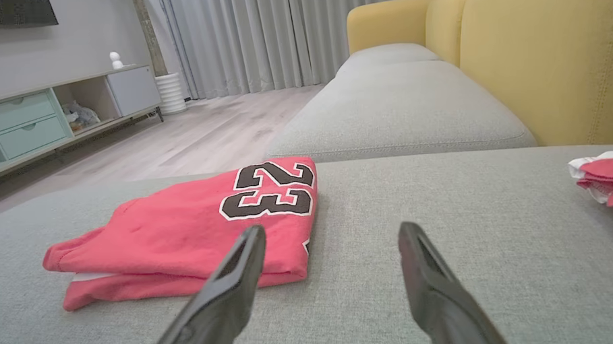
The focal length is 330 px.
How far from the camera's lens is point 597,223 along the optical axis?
243mm

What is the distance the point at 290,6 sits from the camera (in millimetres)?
3557

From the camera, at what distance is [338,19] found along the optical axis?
3498 millimetres

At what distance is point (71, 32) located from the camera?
269.7 cm

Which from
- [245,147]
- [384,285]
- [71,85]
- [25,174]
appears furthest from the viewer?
[71,85]

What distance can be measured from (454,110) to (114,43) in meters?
3.283

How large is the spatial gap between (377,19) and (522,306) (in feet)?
9.233

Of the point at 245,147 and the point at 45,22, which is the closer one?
the point at 245,147

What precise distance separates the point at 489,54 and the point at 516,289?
1.011m

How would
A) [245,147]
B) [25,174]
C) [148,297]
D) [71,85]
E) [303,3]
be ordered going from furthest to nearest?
1. [303,3]
2. [71,85]
3. [25,174]
4. [245,147]
5. [148,297]

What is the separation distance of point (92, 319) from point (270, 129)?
2053mm

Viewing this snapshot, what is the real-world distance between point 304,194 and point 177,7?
13.642ft

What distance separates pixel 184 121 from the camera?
2.988 meters

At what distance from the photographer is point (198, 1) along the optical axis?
12.250ft

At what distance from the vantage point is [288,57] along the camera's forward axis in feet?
12.291

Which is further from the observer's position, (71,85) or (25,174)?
(71,85)

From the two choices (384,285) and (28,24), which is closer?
(384,285)

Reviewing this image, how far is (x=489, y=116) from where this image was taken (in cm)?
64.2

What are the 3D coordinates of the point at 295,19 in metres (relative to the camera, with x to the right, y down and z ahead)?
(-0.110, -1.562, 3.590)

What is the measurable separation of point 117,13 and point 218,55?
1.022 meters

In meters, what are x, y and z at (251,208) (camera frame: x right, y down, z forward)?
(-0.046, 0.031, 0.280)

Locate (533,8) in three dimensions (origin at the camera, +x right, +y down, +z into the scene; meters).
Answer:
(0.487, -0.353, 0.707)

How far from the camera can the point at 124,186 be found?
533 millimetres
